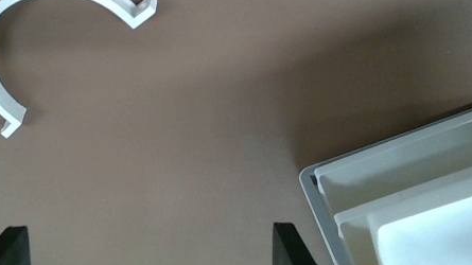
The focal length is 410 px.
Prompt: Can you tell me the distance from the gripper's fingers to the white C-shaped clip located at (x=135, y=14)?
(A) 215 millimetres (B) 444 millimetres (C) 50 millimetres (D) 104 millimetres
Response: (A)

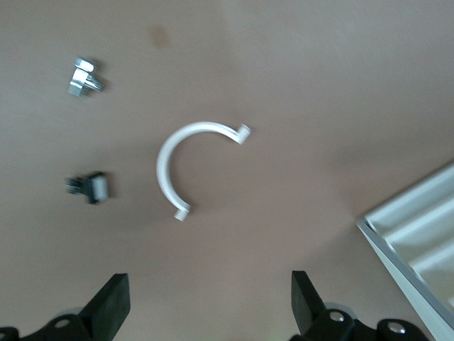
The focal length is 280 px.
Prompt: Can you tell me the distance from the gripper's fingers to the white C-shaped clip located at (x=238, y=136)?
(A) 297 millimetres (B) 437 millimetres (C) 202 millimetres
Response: (A)

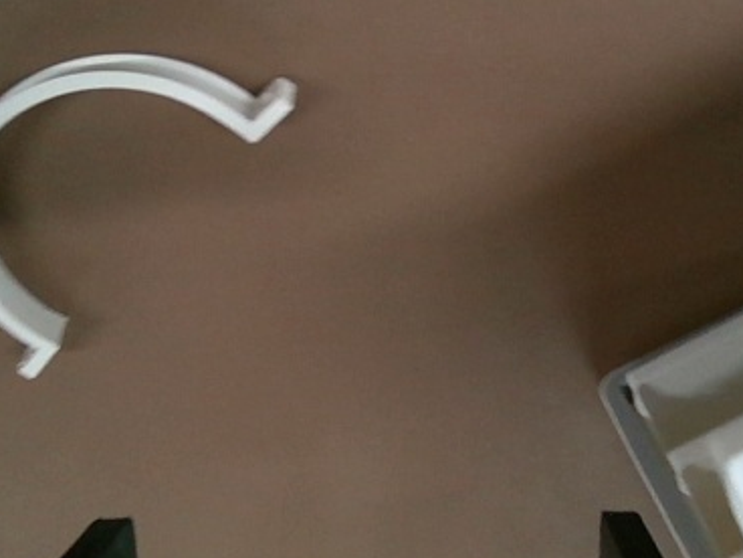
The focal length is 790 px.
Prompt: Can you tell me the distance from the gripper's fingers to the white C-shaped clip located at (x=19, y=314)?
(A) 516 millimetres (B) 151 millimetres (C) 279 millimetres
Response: (C)

